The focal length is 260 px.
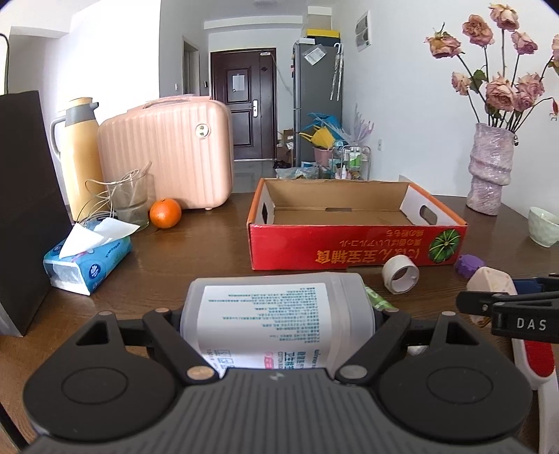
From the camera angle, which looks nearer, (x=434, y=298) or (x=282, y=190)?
(x=434, y=298)

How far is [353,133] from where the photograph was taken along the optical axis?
95.93 inches

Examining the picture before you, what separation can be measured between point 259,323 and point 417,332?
6.4cm

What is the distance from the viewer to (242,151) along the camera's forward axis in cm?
467.6

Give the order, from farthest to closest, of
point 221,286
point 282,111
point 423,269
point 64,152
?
1. point 282,111
2. point 64,152
3. point 423,269
4. point 221,286

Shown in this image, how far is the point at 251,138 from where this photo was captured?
4579 millimetres

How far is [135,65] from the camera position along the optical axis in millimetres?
2034

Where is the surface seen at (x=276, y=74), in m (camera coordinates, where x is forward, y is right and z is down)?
(4.036, -0.024, -2.812)

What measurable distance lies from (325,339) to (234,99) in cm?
487.1

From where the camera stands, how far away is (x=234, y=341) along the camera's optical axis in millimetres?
97

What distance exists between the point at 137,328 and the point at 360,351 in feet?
0.27

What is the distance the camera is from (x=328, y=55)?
8.102 feet

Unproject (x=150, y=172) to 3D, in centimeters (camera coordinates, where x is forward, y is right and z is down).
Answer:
(49.9, -27.0, -12.8)

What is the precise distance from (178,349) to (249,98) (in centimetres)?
485.5

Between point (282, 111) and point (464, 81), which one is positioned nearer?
point (464, 81)

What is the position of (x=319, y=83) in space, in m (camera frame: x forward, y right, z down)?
(2.650, 0.477, -1.729)

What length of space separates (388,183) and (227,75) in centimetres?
456.6

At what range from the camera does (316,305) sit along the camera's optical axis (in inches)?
4.06

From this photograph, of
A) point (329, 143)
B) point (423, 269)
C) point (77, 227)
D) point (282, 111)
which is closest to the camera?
point (77, 227)

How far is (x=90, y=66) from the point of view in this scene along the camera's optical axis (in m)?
1.94

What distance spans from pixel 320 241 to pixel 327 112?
114.78 inches

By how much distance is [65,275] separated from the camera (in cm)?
28.1

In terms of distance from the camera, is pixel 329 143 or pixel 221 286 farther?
pixel 329 143
